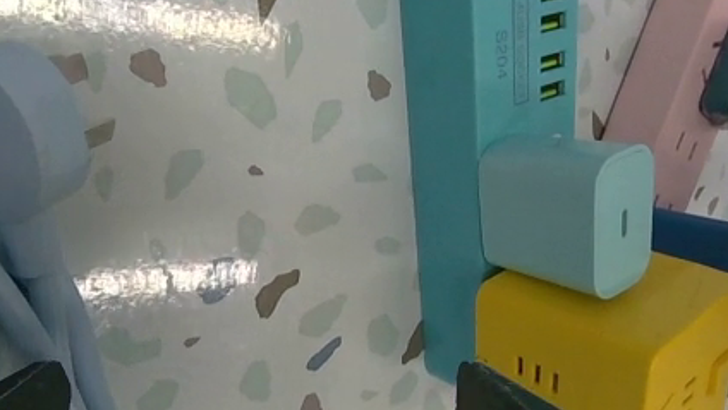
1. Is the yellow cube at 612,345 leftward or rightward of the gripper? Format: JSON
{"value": "right"}
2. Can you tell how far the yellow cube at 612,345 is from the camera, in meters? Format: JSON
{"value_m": 0.184}
